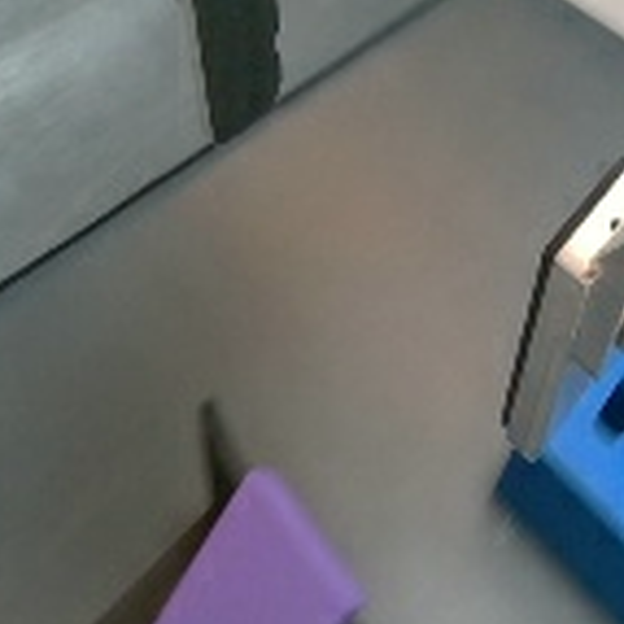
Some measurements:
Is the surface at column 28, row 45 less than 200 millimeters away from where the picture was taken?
nope
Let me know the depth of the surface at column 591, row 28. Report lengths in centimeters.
Its depth is about 52.6 centimeters.
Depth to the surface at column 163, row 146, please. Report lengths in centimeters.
Roughly 41.5 centimeters.
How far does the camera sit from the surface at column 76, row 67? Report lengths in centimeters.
Its depth is about 39.1 centimeters.
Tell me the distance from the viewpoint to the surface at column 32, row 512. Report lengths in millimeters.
Around 319 millimeters.
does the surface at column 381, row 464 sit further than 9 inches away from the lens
yep
